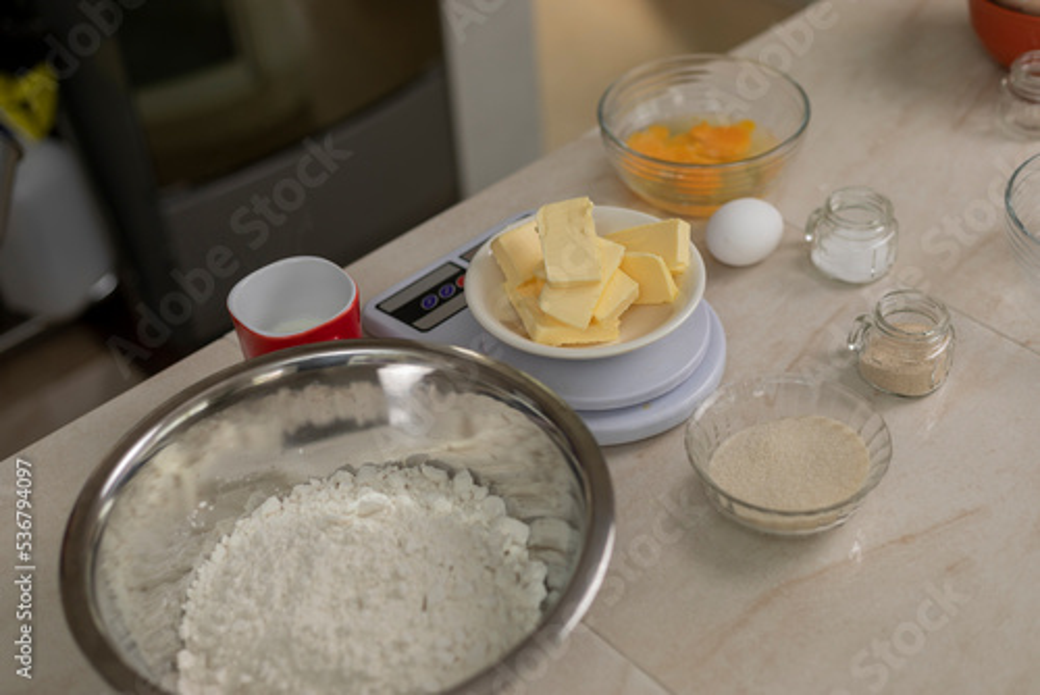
Query: Any idea how wide the small glass jar at x=905, y=344 is?
Result: 57 mm
Query: Ignore everything else; how wide is the glass bowl of yeast granules at x=787, y=452?
Result: 108 mm
Query: How big is the white bowl of butter at x=589, y=344 along its longest side?
Result: 128 mm
Query: How far does the white bowl of butter at x=589, y=344 lie from the point of view of this shot?
Result: 967 mm
Query: What's the distance from my viewpoint to the digital kitchen scale?
Result: 976 mm
